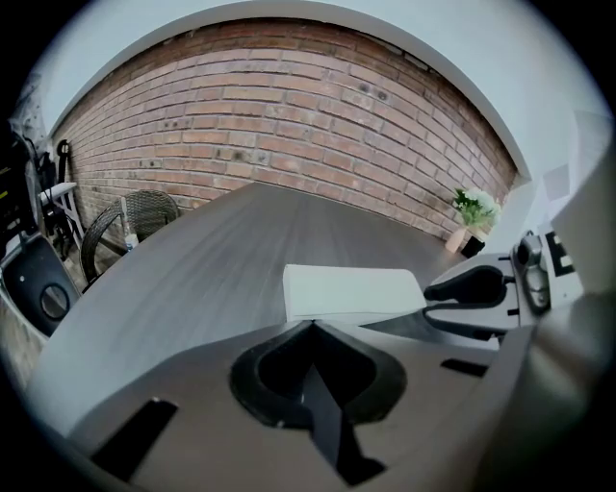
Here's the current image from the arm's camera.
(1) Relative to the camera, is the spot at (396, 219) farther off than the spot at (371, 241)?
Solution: yes
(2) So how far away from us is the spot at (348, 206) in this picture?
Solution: Its depth is about 54.5 cm.
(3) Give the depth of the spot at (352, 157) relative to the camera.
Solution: Its depth is about 46.8 cm.
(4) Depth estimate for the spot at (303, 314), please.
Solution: It's about 11.6 cm away.
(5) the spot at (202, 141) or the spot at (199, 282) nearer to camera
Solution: The spot at (199, 282).
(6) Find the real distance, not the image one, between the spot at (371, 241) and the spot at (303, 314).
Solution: Estimated: 25.3 cm.
